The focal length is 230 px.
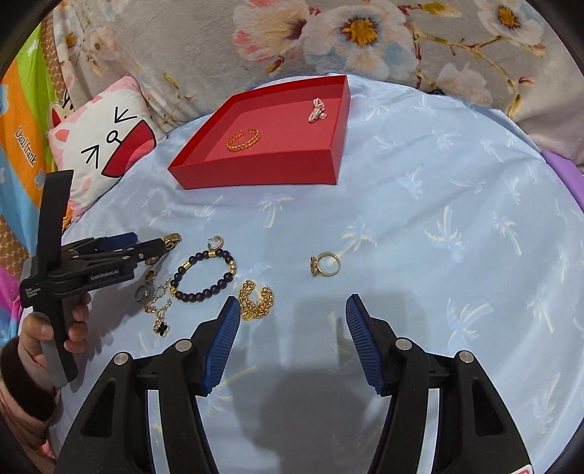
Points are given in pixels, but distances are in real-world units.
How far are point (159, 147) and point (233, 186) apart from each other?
0.349 meters

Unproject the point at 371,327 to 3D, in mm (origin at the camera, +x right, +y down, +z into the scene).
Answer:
(33, 35, 88)

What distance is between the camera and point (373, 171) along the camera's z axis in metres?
0.243

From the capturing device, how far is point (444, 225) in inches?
6.82

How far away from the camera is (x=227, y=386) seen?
0.436 ft

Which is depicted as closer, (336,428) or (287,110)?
(336,428)

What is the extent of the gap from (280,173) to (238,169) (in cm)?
5.3

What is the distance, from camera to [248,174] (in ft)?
0.849

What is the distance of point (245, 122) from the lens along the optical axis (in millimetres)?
391

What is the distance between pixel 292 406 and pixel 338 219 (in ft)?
0.536

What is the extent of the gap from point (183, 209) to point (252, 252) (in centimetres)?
14.8

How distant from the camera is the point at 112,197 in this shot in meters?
0.413

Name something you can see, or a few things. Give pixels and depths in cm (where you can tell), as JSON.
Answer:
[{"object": "black bead bracelet", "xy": [204, 275]}, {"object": "light blue cloth", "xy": [438, 237], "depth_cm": 16.9}, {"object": "gold ring", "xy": [325, 264]}, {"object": "gold chain bracelet", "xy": [244, 139]}, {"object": "red box", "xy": [256, 171], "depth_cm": 25.3}]

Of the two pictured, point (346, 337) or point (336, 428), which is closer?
point (336, 428)

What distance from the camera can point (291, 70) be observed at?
376 mm

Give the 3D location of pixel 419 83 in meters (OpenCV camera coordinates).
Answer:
(0.254, -0.325, 0.315)

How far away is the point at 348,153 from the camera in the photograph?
0.273 m

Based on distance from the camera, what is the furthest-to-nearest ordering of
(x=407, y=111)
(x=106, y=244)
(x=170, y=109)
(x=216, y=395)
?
(x=170, y=109), (x=407, y=111), (x=106, y=244), (x=216, y=395)
